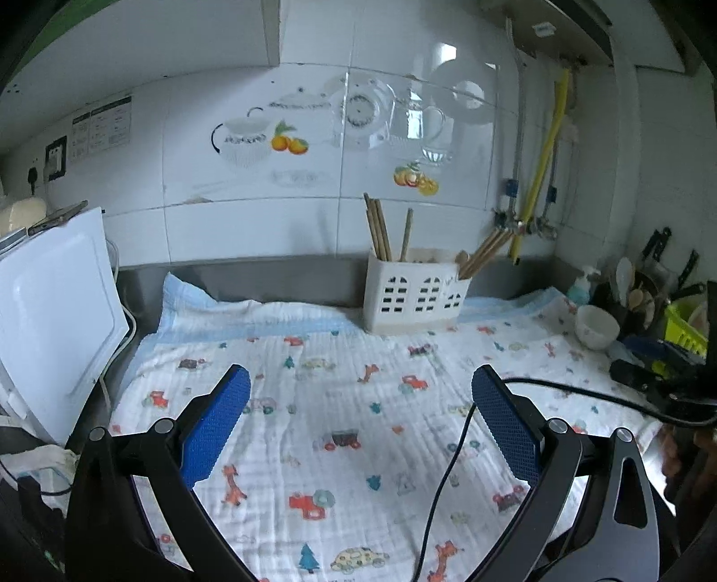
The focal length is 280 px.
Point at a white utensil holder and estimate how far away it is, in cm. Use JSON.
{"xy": [409, 296], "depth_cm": 45.9}
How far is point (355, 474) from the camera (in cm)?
24.5
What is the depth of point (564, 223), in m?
0.635
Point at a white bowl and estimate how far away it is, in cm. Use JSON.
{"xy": [593, 334], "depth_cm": 43.0}
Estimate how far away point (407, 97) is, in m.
0.418
